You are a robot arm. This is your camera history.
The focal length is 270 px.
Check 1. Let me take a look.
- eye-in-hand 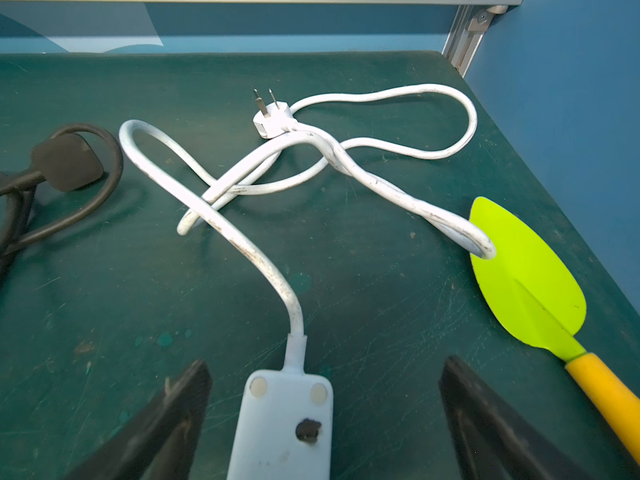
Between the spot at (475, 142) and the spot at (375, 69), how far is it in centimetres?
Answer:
16.5
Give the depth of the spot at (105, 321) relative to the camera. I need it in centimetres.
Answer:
17.1
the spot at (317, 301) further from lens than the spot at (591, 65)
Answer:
No.
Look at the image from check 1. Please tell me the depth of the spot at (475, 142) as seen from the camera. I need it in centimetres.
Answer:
28.5
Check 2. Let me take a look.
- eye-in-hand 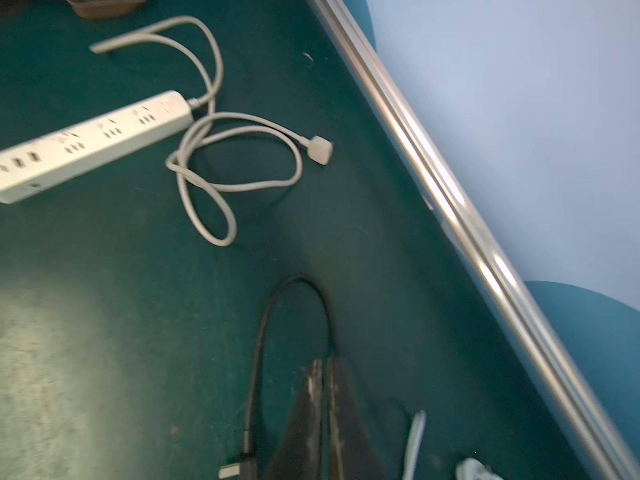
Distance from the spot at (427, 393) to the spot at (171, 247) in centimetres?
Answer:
36.9
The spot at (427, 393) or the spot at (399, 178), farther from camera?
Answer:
spot at (399, 178)
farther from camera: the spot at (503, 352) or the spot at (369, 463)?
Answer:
spot at (503, 352)
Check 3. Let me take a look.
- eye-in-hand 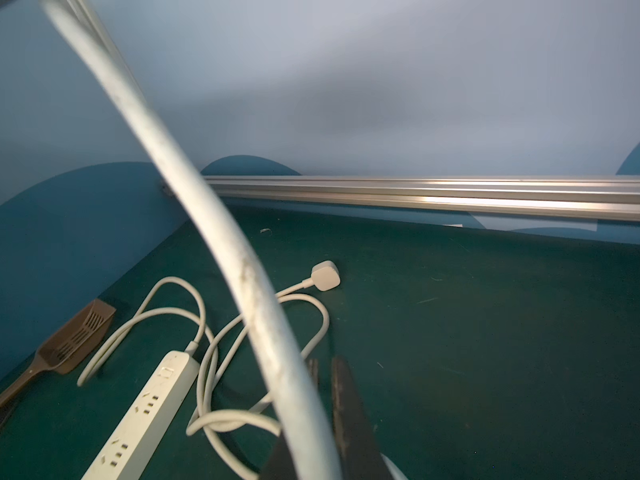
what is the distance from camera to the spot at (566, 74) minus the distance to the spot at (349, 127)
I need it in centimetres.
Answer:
-14.1
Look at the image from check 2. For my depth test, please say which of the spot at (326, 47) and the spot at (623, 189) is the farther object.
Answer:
spot at (326, 47)
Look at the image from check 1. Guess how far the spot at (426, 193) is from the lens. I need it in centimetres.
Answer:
24.1
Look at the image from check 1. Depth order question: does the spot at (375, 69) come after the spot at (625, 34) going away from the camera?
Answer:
Yes.
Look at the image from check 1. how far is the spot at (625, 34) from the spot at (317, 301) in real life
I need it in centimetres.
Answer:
31.9
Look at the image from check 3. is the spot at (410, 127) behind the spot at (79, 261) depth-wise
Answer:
No.
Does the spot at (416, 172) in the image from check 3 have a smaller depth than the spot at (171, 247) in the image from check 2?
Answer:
No.
